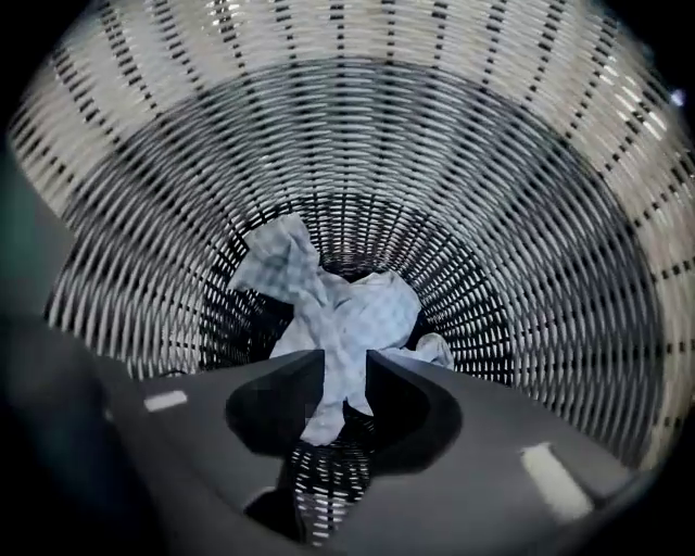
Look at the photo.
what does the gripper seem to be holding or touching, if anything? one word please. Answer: cloth
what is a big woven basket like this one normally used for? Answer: it's normally used for storing or carrying things like laundry.
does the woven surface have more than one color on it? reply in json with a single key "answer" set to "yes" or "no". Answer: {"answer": "yes"}
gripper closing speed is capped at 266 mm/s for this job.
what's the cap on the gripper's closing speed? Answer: 266 mm/s
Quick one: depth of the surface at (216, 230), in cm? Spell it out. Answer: fourteen centimetres
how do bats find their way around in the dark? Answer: most bats use echolocation, making sounds and listening for the echoes.
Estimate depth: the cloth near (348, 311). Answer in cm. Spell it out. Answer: eighteen centimetres
